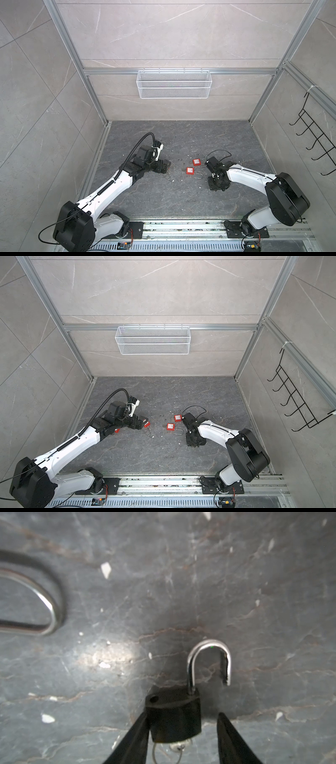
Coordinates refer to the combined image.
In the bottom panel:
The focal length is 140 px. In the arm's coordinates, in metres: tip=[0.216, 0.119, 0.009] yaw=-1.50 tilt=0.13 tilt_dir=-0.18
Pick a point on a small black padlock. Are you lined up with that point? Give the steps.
Small black padlock: pixel (175, 717)
Going straight down, the gripper lands at: (181, 719)
Error right in the picture ≈ -0.004 m
Error up in the picture ≈ 0.015 m
Picture right, in the arm's axes = (cos(yaw), sin(yaw)) = (cos(-1.50), sin(-1.50)) = (0.071, -0.997)
Picture up, in the arm's axes = (-sin(yaw), cos(yaw)) = (0.997, 0.071)
Move = error right × picture right + error up × picture up = -0.004 × (0.071, -0.997) + 0.015 × (0.997, 0.071) = (0.015, 0.005) m
New position = tip + move = (0.216, 0.119) + (0.015, 0.005) = (0.231, 0.124) m
Distance to move = √(0.015² + 0.005²) = 0.016 m
Lined up (within 0.02 m)? 0.016 < 0.02, so yes
